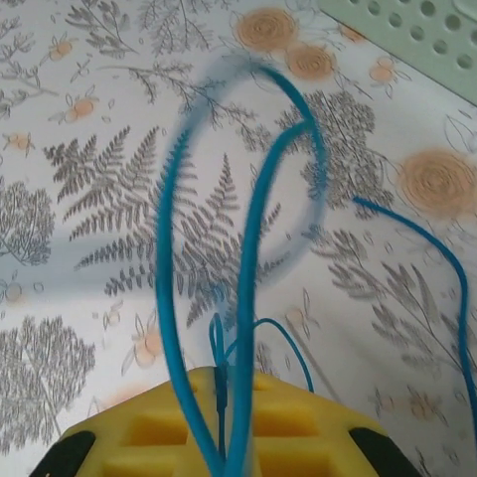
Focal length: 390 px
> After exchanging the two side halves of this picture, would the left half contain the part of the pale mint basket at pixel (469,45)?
Yes.
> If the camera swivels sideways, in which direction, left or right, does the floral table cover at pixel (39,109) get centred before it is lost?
Left.
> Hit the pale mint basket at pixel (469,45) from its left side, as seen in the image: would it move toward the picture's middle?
No.
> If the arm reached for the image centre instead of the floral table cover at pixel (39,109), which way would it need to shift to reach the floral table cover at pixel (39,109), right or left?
Left.
